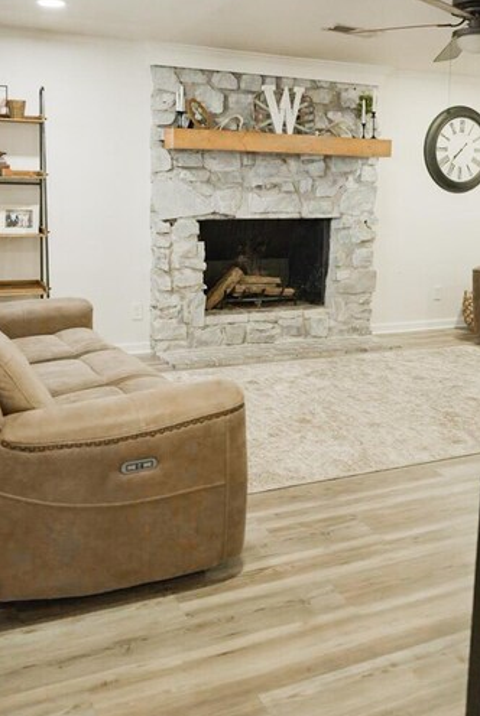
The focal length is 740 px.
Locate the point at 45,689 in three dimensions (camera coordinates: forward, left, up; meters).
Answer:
(2.04, 0.49, -0.84)

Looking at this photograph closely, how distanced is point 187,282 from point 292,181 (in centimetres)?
122

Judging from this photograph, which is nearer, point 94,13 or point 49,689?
point 49,689

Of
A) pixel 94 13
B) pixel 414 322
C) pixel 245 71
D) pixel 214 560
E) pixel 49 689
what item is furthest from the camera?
pixel 414 322

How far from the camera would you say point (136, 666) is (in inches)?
83.5

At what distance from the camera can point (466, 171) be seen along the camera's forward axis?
6.64 meters

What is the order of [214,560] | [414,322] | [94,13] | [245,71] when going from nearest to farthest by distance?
[214,560] → [94,13] → [245,71] → [414,322]

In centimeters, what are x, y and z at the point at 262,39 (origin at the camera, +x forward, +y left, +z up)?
(510, -16, 227)

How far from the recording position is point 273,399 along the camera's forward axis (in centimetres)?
459

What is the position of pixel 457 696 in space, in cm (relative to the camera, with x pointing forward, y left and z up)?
(196, -56, -86)

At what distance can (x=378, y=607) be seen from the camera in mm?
2369

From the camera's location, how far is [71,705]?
1978 millimetres

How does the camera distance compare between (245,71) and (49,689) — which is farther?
(245,71)

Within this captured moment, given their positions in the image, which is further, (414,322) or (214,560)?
(414,322)

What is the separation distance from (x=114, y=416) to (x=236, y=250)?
13.9ft

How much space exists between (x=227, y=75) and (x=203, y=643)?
4.52 m

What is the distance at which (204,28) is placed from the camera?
478 cm

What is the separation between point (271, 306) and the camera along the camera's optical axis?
633 cm

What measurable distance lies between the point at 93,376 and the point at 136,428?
0.92 meters

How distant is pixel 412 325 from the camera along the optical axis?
691 centimetres

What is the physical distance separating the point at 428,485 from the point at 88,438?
1.66m

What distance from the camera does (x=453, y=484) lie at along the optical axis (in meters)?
3.28

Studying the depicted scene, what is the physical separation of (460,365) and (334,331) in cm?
123
